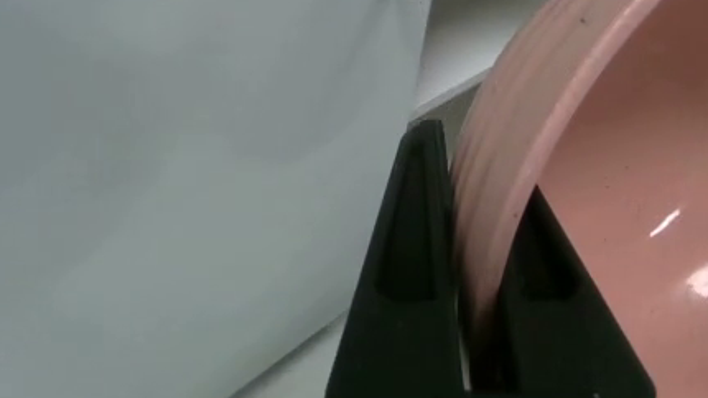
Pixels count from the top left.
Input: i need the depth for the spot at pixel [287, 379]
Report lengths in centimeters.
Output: 75.9 centimetres
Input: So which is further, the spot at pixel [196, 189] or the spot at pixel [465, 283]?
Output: The spot at pixel [196, 189]
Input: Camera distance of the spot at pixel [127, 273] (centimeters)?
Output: 36.8 centimetres
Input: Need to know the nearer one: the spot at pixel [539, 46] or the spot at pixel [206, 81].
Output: The spot at pixel [539, 46]
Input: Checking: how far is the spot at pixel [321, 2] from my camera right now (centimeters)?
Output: 32.1 centimetres
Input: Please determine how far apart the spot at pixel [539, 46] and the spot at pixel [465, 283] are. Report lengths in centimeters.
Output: 4.1 centimetres
